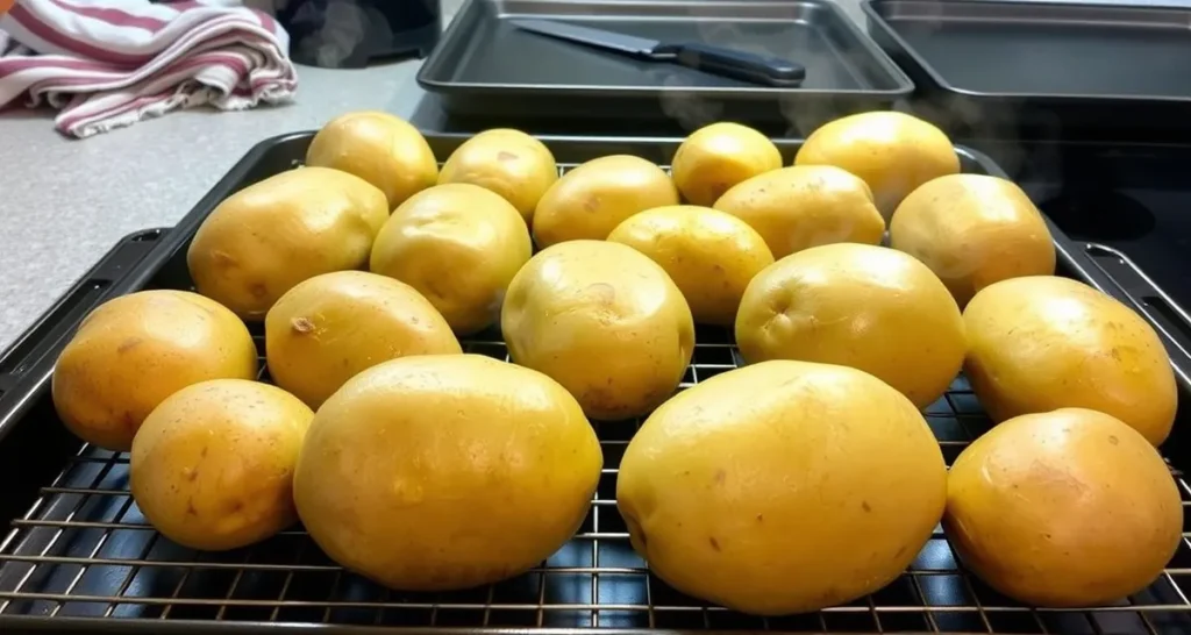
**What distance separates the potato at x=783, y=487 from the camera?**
42.7 centimeters

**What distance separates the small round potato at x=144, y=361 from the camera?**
49.2 centimeters

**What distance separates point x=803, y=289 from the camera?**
51.1 centimeters

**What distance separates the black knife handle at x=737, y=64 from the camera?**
83.9 centimeters

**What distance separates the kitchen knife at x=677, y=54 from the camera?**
87.8 centimeters

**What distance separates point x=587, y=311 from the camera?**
50.5 centimeters

